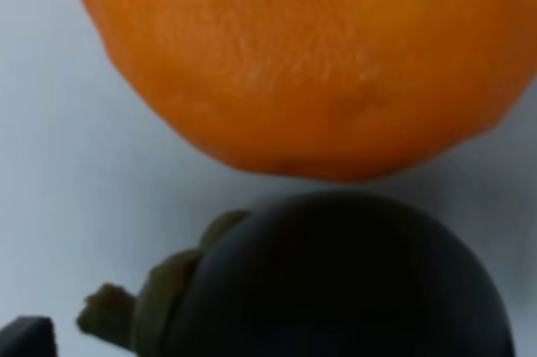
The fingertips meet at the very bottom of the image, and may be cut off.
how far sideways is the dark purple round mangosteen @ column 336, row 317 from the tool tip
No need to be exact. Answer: Right: 3mm
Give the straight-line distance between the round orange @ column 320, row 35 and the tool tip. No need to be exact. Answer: Around 59mm
